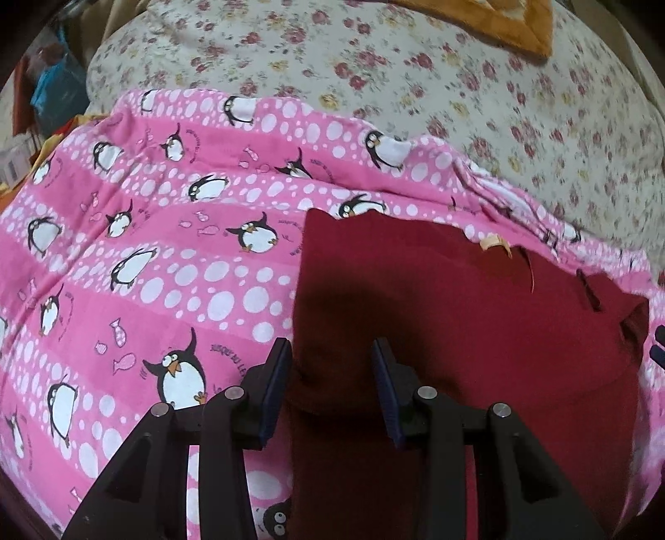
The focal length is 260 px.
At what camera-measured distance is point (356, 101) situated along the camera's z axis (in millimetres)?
261

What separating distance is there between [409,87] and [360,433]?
361 mm

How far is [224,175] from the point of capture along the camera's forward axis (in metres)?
0.28

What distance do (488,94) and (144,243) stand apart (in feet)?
1.55

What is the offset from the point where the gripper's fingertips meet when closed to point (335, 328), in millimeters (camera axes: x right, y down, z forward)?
(2, -6, 14)

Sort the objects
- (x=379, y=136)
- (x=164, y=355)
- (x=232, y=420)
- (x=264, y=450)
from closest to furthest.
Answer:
(x=232, y=420), (x=264, y=450), (x=164, y=355), (x=379, y=136)

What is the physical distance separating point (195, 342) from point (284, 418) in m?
0.07

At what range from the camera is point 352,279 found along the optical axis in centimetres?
16.5

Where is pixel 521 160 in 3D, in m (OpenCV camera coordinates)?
(0.261, -0.163, 0.254)

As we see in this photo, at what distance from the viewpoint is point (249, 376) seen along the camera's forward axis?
0.288 ft

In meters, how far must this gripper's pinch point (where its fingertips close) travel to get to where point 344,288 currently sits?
0.04

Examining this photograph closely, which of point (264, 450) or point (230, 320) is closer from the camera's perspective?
point (264, 450)

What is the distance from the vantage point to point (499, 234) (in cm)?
26.9

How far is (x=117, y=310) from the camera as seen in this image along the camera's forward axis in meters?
0.14

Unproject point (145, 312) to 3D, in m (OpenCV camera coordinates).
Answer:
(-0.137, 0.024, 0.150)

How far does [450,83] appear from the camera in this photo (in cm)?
24.3

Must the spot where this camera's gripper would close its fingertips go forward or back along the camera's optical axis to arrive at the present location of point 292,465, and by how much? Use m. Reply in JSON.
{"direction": "back", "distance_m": 0.027}

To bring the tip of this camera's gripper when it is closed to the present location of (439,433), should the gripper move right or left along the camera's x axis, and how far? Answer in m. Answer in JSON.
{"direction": "right", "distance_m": 0.030}

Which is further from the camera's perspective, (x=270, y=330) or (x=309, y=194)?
(x=309, y=194)

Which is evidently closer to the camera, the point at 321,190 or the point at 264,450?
the point at 264,450

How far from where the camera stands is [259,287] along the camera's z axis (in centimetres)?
18.0

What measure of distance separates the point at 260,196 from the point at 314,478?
271mm

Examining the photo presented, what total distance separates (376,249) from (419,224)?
8.0 centimetres

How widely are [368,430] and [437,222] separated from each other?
9.41 inches

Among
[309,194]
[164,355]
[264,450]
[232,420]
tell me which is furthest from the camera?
[309,194]

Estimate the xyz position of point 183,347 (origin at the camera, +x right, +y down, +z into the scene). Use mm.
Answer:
(-96, 44, 140)

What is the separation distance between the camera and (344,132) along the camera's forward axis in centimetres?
25.1
